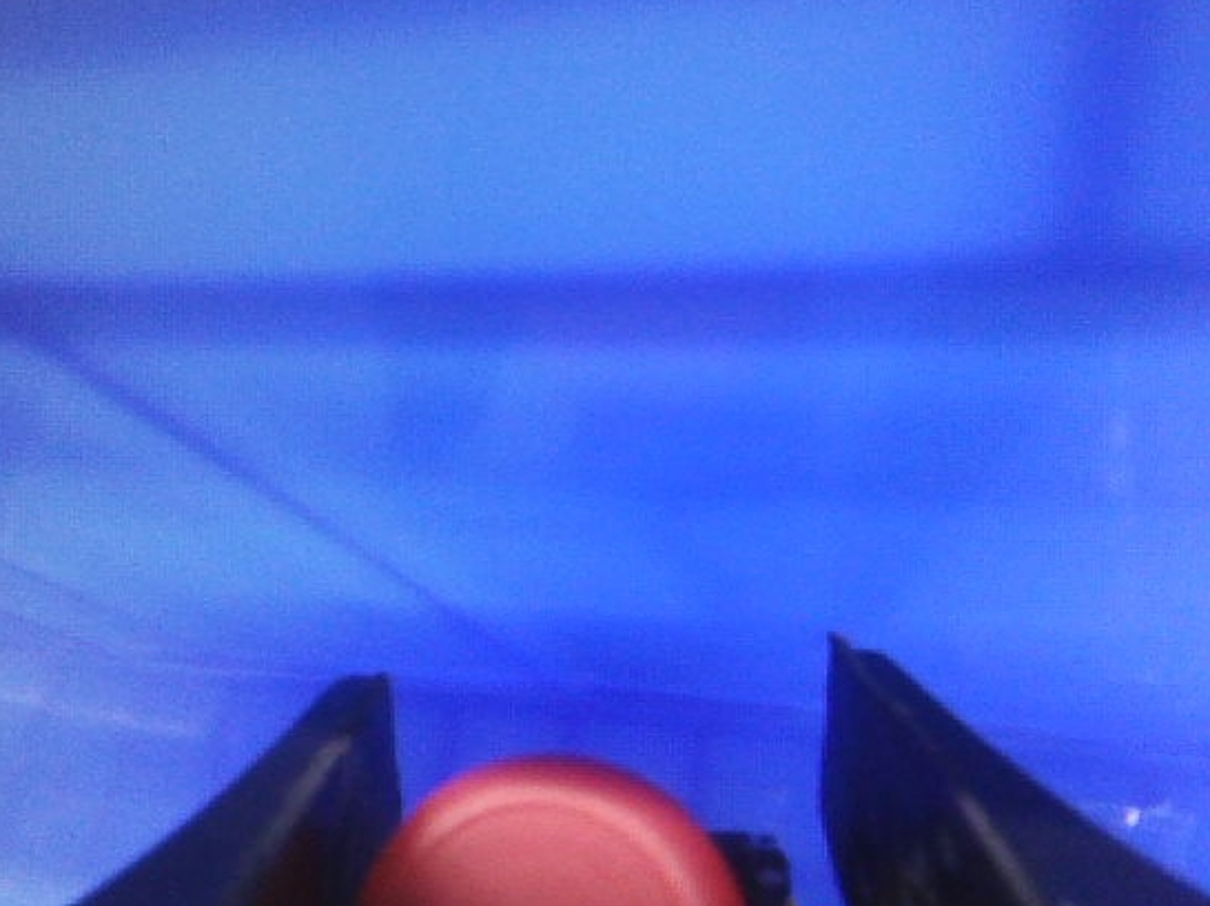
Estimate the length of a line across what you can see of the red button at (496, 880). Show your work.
Actual size ~ 3.4 cm
Edge pixels: (368, 880), (732, 880)
Apparent size = 732 - 368 = 364 px
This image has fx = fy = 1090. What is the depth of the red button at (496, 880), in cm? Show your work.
Distance from the camera = focal length * actual size / apparent size = 1090 * 3.4 / 364 = 10.2 cm
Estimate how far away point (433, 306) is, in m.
0.079
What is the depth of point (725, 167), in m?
0.061
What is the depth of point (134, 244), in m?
0.077
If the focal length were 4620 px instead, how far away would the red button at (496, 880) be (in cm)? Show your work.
Distance from the camera = focal length * actual size / apparent size = 4620 * 3.4 / 364 = 43.2 cm
